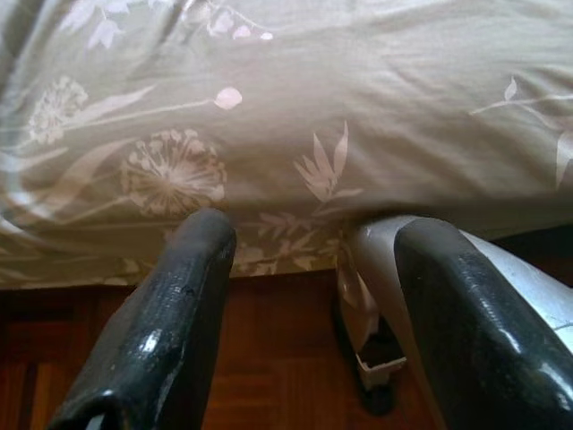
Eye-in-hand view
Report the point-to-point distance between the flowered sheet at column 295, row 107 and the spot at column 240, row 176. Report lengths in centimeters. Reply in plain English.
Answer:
7.1 centimetres or so.
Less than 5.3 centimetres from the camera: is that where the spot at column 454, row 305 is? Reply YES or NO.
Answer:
NO.
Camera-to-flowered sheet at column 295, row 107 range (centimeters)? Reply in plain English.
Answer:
Roughly 29.2 centimetres from the viewpoint.
